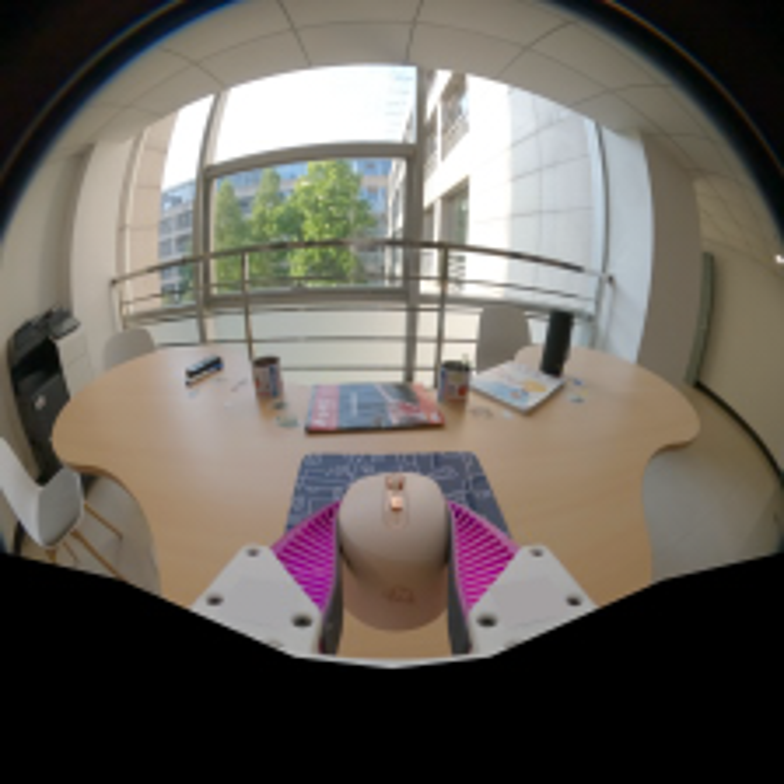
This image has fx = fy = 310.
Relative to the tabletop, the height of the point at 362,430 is 0.00 m.
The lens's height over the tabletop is 0.33 m.
